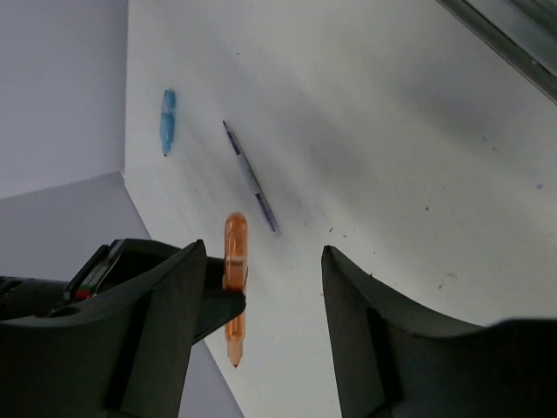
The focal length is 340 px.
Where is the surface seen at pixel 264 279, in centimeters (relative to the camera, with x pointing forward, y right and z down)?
(43.0, -1.7, 8.7)

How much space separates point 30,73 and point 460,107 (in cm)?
65.2

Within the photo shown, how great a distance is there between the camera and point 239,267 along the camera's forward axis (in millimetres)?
191

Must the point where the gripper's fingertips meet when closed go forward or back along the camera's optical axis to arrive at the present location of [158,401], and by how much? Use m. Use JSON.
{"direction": "back", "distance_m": 0.056}

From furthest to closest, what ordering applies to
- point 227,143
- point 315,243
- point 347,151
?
point 227,143
point 315,243
point 347,151

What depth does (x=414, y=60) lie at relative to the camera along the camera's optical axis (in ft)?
0.674

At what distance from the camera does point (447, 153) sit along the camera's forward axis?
0.207 metres

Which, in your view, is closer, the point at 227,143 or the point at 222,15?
the point at 222,15

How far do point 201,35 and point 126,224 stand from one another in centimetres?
55.0

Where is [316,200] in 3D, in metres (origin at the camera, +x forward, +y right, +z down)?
(0.312, 0.036, -0.010)

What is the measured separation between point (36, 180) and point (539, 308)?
2.915ft

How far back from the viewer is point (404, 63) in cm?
21.1

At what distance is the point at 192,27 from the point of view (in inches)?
15.18

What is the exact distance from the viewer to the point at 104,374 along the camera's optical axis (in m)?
0.064

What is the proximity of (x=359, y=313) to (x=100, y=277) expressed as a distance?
0.526ft

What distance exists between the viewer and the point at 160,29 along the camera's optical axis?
44.7 cm

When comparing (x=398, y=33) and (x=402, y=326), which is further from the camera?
(x=398, y=33)

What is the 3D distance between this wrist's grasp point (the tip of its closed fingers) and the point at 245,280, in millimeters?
57

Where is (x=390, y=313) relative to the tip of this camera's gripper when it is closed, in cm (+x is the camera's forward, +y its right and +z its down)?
(-7.3, 3.1, 0.5)

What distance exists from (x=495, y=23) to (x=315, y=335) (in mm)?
322

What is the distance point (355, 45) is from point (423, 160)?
0.301 feet

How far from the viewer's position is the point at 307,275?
35.6 cm

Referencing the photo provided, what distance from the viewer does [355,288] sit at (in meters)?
0.095

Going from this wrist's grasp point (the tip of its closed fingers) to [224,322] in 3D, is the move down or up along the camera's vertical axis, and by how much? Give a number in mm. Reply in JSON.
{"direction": "down", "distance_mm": 47}

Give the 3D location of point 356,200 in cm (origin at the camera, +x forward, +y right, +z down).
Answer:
(27.5, 6.4, -0.8)

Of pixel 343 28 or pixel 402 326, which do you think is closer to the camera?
pixel 402 326

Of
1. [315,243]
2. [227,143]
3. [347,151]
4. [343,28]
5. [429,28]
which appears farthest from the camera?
[227,143]
